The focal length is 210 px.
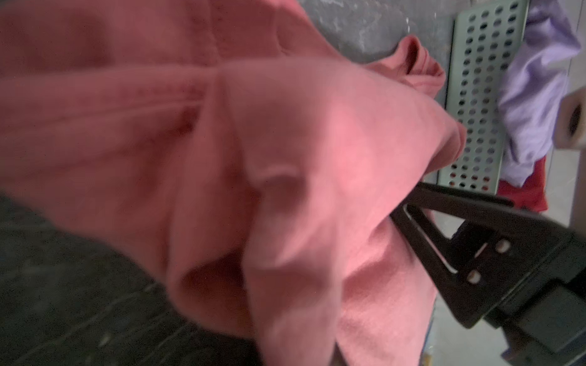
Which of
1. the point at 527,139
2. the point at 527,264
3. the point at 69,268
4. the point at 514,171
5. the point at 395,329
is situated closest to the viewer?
the point at 69,268

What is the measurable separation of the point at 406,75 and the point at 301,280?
0.174 metres

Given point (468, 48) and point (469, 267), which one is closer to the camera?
point (469, 267)

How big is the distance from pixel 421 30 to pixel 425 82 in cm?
7.9

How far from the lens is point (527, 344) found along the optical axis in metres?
0.102

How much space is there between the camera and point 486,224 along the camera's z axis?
0.370ft

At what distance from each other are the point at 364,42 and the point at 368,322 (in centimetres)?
15.0

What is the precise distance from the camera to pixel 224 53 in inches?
2.58

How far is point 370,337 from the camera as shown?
0.368 feet

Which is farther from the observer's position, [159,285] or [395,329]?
[395,329]

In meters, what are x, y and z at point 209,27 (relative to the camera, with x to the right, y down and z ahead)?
(-0.025, -0.044, 0.062)

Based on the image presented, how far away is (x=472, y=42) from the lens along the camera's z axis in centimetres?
31.7

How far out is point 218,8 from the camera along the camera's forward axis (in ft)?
0.203

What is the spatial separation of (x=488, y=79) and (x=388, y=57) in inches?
11.45

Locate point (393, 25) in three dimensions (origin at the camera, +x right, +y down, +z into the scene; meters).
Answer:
(0.077, -0.114, 0.157)

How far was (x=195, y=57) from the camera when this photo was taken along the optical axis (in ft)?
0.197

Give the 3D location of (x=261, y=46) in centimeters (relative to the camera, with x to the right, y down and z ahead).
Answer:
(-1.1, -4.3, 7.0)

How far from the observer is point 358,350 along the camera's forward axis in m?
0.107

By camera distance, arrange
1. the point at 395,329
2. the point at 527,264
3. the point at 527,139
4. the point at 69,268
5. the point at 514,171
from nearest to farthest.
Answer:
the point at 69,268 → the point at 527,264 → the point at 395,329 → the point at 527,139 → the point at 514,171

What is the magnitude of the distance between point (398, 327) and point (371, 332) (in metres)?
0.031

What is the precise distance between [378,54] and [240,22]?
116 mm

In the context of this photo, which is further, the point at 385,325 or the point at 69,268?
the point at 385,325

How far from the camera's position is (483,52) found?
31.1cm
